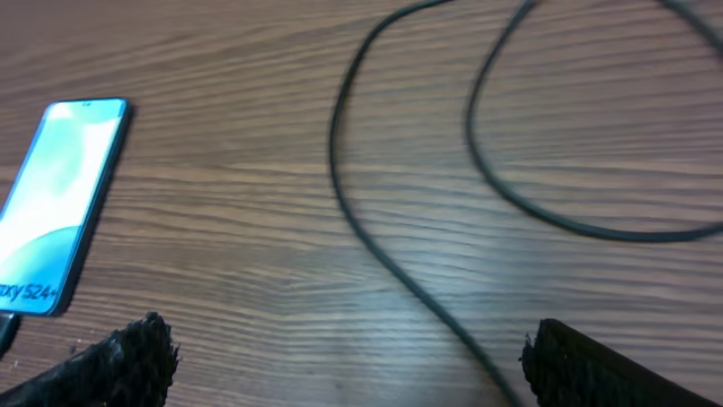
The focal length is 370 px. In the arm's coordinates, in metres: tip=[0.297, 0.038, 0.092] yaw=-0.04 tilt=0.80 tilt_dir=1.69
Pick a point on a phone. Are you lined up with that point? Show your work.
Phone: pixel (51, 210)
Spot straight below the gripper: (390, 337)
Offset right in the image ~ -0.229 m
Offset up in the image ~ 0.080 m
Image right, in the arm's axes = (cos(yaw), sin(yaw)) = (cos(-0.04), sin(-0.04)) = (0.999, -0.040)
Image up, in the arm's axes = (-sin(yaw), cos(yaw)) = (0.040, 0.999)
Move = offset right * image right + offset up * image up = -0.229 * (0.999, -0.040) + 0.080 * (0.040, 0.999) = (-0.226, 0.089) m
Goal = tip + move = (0.297, 0.038) + (-0.226, 0.089) = (0.071, 0.127) m
Distance to move = sqrt((-0.226)**2 + 0.089**2) = 0.243 m
Lined up (within 0.02 m)? 0.243 >= 0.02, so no
